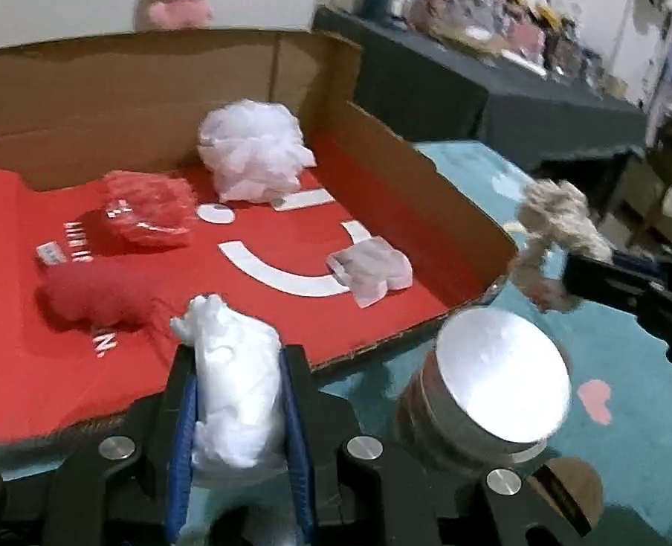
* **open cardboard box in view:** Yes
* **nearer to lens (the surface at 603,320 / the surface at 139,275):** The surface at 139,275
* **red yarn ball pixel:** 91,292
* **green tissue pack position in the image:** Green tissue pack not visible
